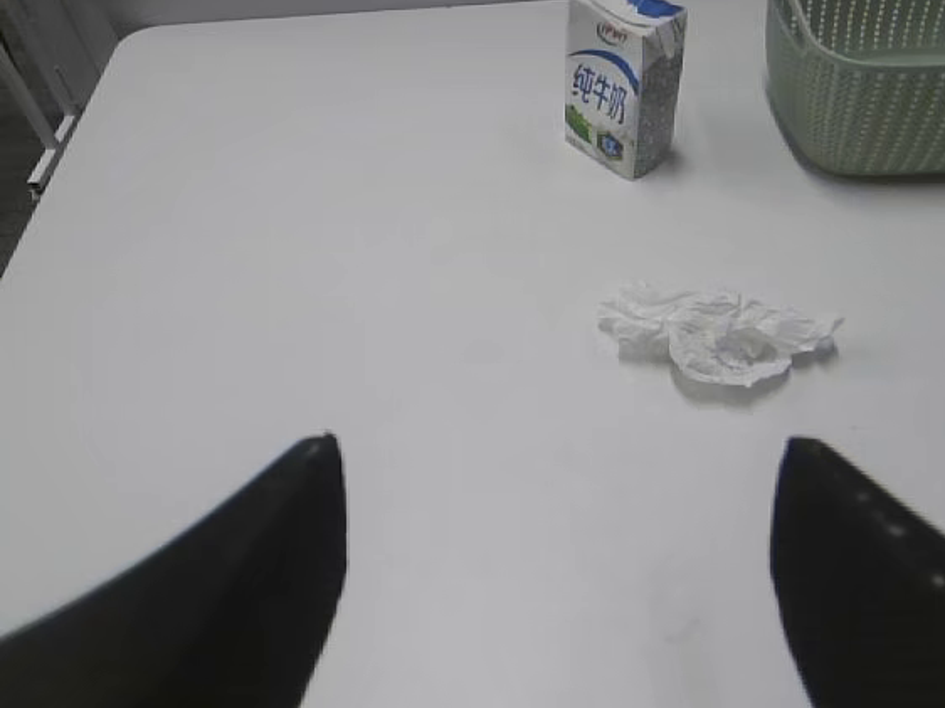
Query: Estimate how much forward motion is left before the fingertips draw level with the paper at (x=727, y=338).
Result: 28.6 centimeters
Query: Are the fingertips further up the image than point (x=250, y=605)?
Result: yes
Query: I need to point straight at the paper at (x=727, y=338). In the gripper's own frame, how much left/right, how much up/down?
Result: 9.1 centimeters right / 10.4 centimeters down
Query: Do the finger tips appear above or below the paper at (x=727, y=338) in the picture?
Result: below
